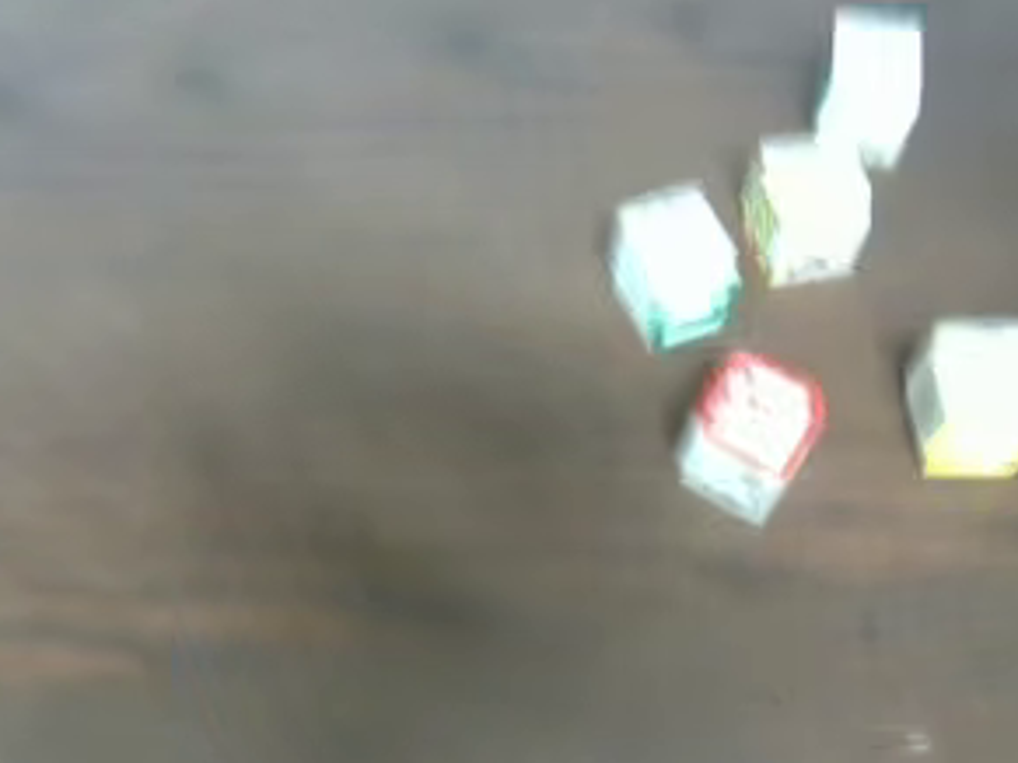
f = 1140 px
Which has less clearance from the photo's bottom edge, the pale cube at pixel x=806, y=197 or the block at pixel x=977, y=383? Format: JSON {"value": "the block"}
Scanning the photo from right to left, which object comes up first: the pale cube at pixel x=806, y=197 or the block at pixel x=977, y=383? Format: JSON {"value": "the block"}
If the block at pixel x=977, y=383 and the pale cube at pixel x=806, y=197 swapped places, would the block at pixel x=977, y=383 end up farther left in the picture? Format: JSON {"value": "yes"}
